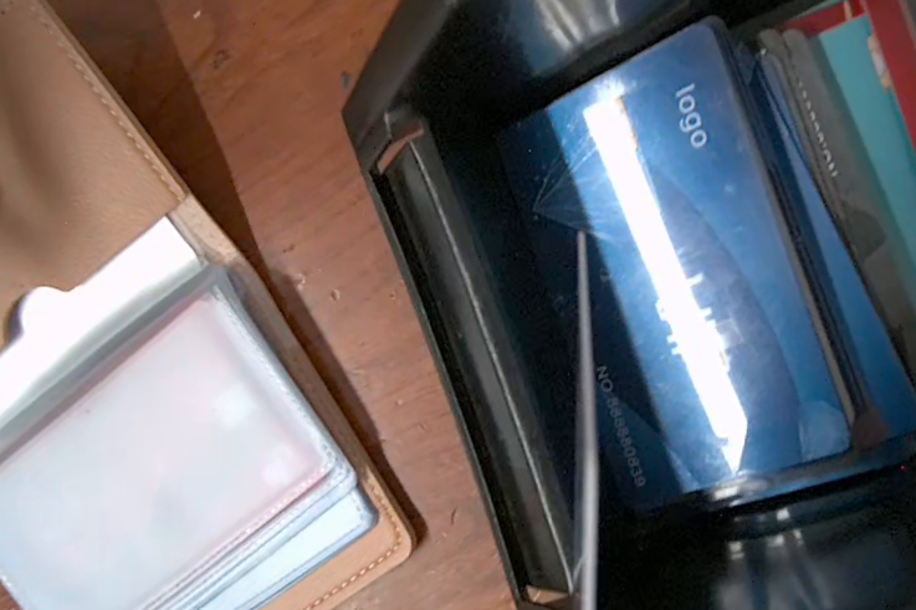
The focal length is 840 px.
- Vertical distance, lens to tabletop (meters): 0.203
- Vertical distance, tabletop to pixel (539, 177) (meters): 0.019
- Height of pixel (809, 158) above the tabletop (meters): 0.023
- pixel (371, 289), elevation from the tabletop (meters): 0.000
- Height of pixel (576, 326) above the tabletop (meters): 0.020
